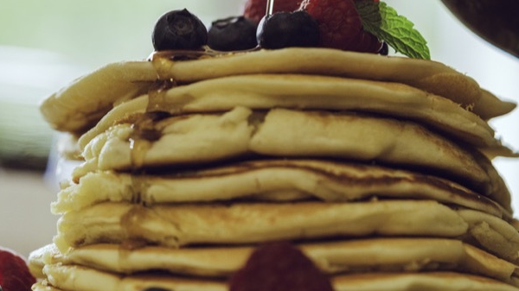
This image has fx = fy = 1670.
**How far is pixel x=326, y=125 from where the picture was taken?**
16.5 inches

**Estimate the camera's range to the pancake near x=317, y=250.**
16.0 inches

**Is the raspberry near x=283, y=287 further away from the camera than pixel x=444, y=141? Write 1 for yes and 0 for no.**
0

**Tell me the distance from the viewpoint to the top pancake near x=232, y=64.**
16.8 inches

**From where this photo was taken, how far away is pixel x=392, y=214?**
16.3 inches

